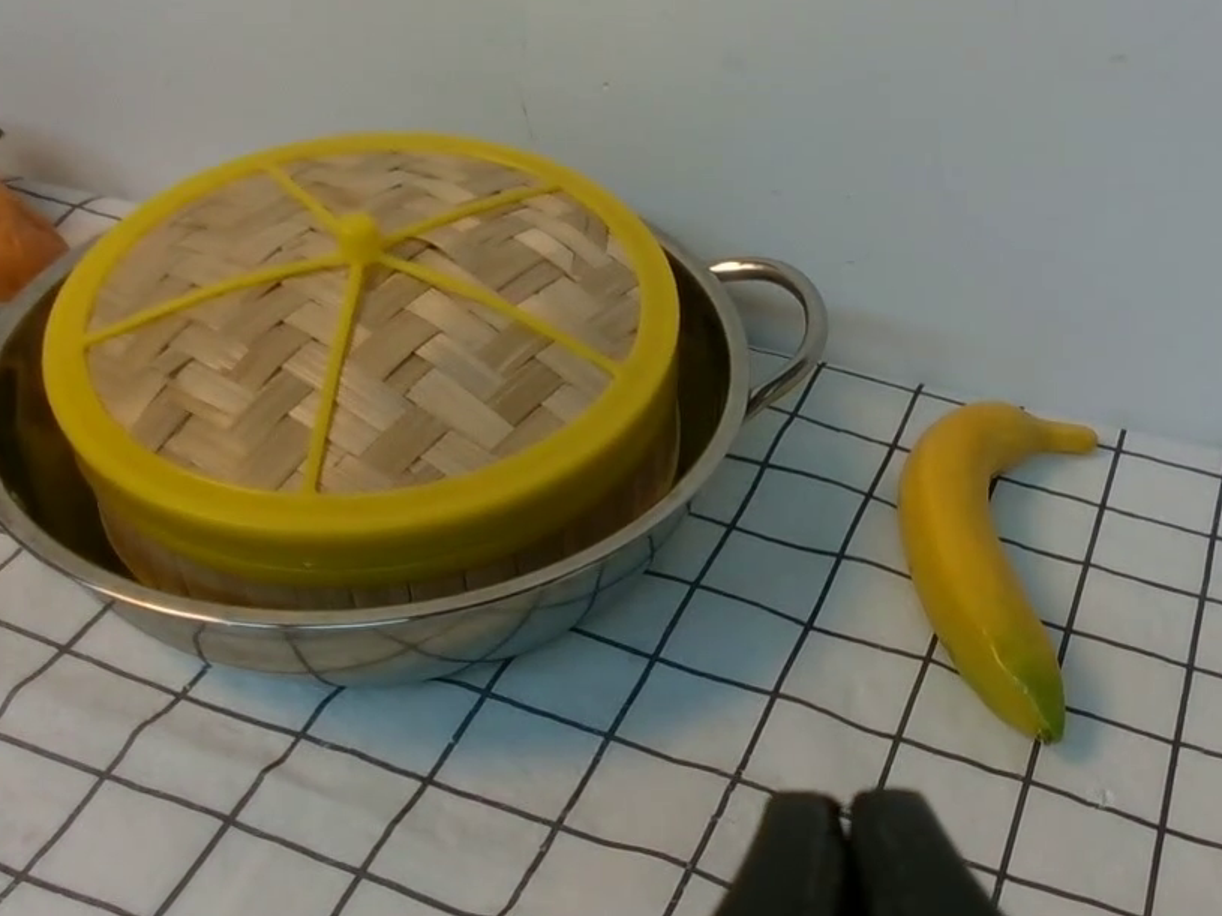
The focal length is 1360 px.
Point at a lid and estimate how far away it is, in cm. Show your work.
Location: (360, 332)
Endpoints: (47, 382), (674, 288)
Size in pixels = √((674 − 47)² + (382 − 288)²) = 634 px
Physical size ≈ 21.9 cm
Depth = focal length × physical size ÷ size in pixels = 1360 × 21.9 ÷ 634 = 47.0 cm
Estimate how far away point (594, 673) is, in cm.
49.9
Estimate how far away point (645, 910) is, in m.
0.432
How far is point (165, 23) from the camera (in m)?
0.631
